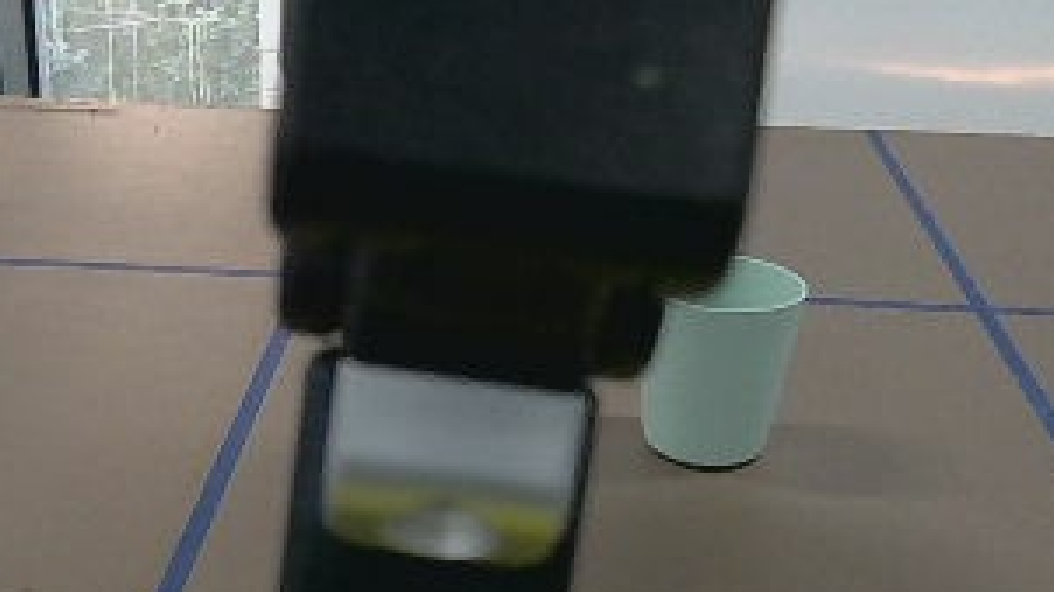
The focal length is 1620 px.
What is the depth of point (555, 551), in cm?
12.8
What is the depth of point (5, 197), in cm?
113.4
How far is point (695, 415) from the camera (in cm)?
76.0
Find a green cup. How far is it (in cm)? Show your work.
Pixel: (712, 397)
Endpoints: (689, 463), (753, 259)
Apparent size = sqrt((753 - 689)^2 + (463 - 259)^2) = 214 px
True size: about 10.6 cm
Depth = focal length * true size / apparent size = 1620 * 10.6 / 214 = 80.2 cm
